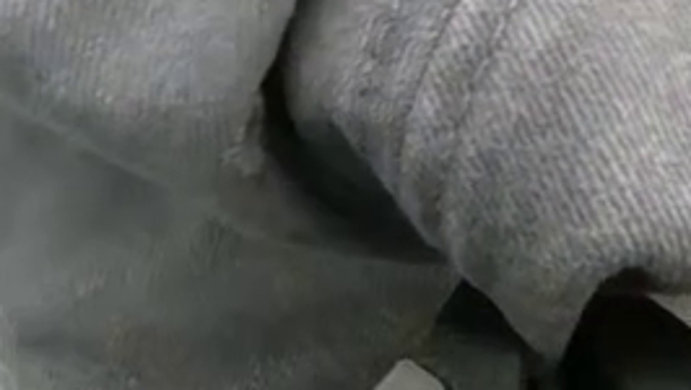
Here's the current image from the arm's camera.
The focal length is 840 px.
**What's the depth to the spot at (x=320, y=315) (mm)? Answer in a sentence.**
The spot at (x=320, y=315) sits about 107 mm away.

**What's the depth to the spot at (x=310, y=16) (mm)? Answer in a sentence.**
The spot at (x=310, y=16) sits about 87 mm away.

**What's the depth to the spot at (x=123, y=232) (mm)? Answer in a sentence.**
The spot at (x=123, y=232) sits about 109 mm away.

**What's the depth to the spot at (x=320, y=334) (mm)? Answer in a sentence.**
The spot at (x=320, y=334) sits about 108 mm away.

